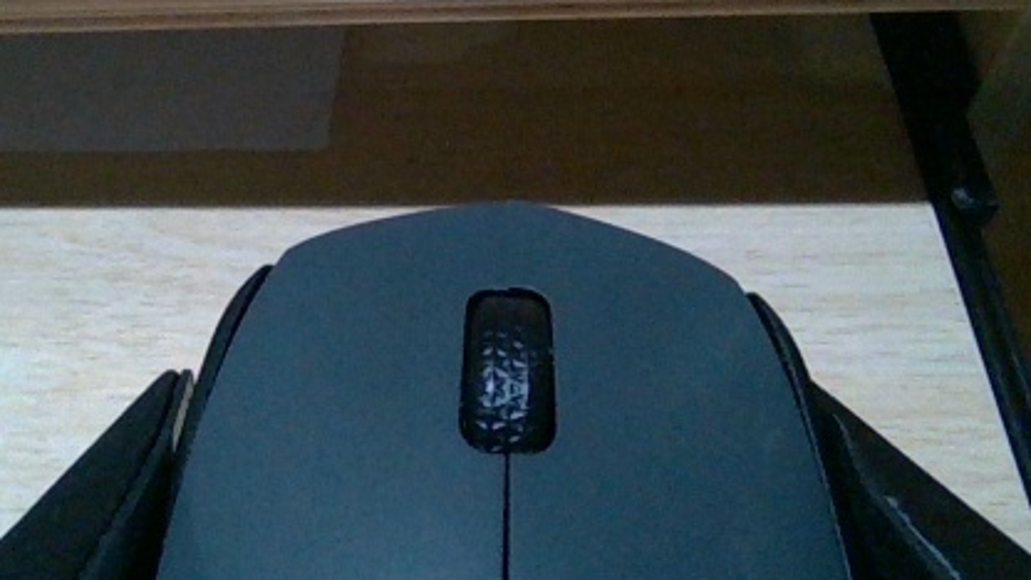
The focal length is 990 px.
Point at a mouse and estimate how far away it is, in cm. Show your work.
Position in the image: (504, 514)
Opposite edges: (174, 483), (826, 483)
Apparent span = 826 - 174 = 652 px
Physical span: about 5.5 cm
Distance from the camera = focal length * physical span / apparent span = 990 * 5.5 / 652 = 8.4 cm
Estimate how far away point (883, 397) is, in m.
0.185
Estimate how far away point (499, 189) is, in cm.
22.4
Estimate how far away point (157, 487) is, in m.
0.084
